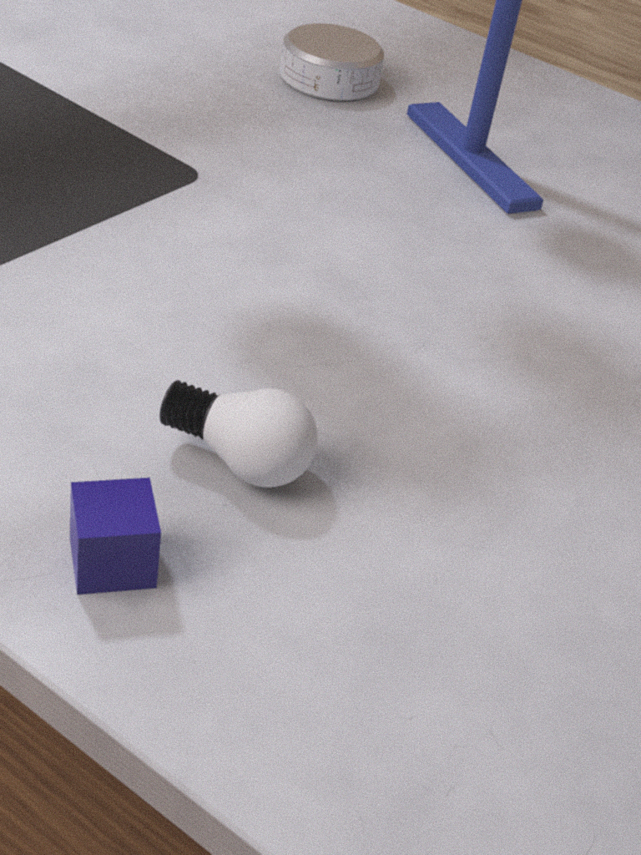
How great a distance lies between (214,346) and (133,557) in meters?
0.203

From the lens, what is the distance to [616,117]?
1.071m

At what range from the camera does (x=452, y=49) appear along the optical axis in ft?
3.726

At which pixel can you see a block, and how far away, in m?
(114, 535), 0.550 m

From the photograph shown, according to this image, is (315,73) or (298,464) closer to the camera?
(298,464)

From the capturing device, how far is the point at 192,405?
63.3cm

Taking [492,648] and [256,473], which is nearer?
[492,648]

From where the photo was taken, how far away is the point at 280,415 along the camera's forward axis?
0.613 metres

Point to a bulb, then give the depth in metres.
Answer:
(247, 430), 0.612 metres

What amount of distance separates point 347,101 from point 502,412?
400 millimetres

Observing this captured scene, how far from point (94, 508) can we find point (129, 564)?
0.030 m

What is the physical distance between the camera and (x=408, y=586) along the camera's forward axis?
1.979ft

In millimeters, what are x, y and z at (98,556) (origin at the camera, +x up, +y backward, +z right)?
(-58, -556, -100)

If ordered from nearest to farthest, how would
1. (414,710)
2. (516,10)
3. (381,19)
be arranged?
(414,710) → (516,10) → (381,19)

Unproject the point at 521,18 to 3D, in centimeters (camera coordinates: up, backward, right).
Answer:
(37.8, -113.9, 18.6)

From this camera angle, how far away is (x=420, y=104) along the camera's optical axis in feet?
3.293

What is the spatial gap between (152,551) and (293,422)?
101 millimetres

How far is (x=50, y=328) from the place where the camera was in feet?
2.369

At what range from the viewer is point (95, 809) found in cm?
151.1
